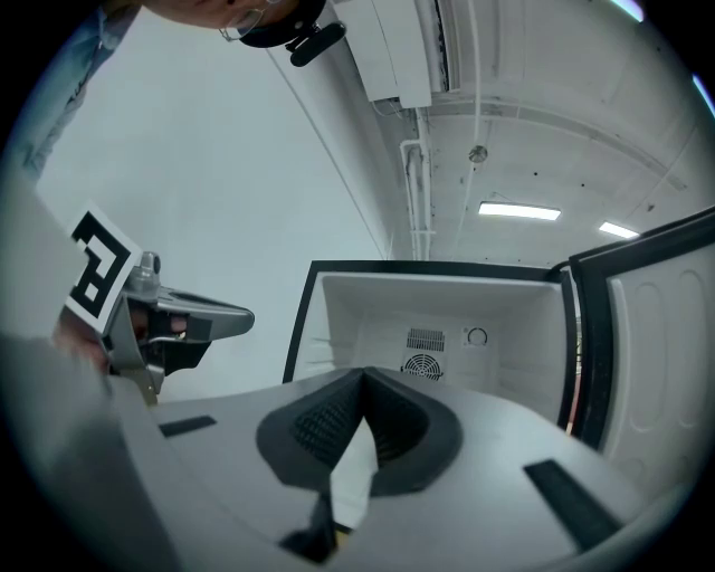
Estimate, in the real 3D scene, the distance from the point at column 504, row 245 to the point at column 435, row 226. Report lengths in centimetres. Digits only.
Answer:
190.7
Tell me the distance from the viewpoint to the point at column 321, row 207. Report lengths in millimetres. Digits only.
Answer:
924
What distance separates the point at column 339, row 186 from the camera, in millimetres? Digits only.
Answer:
1075
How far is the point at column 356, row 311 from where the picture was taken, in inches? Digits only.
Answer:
16.0
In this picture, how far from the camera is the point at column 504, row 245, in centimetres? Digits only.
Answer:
339.4
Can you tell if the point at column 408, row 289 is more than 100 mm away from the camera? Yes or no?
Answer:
Yes.
